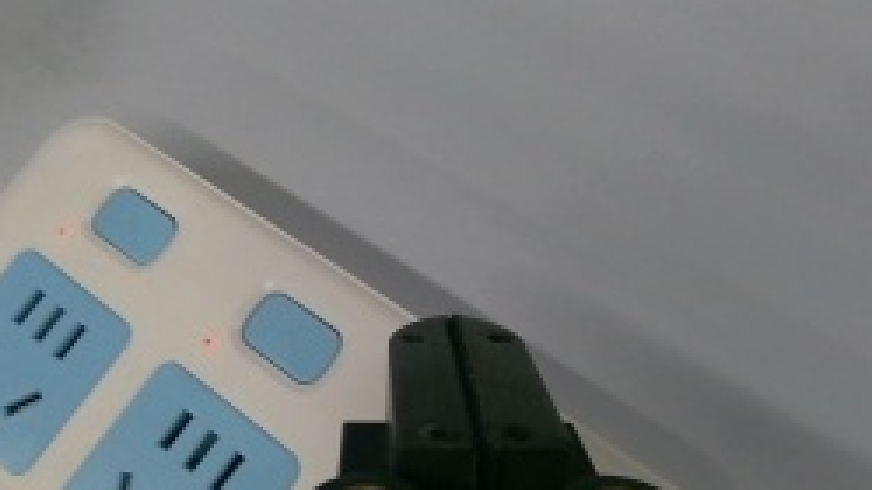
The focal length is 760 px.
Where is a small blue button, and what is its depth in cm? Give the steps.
Pixel: (295, 341)
Opposite edges: (275, 361), (310, 313)
Size in the image = sqrt((310 - 275)**2 + (361 - 313)**2) = 59 px
True size ~ 1.0 cm
Distance = focal length * true size / size in the image = 760 * 1.0 / 59 = 12.9 cm
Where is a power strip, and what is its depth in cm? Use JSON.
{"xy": [138, 355], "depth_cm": 13.9}
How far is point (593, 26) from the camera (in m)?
0.172
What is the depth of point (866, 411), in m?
0.136
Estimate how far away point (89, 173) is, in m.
0.155
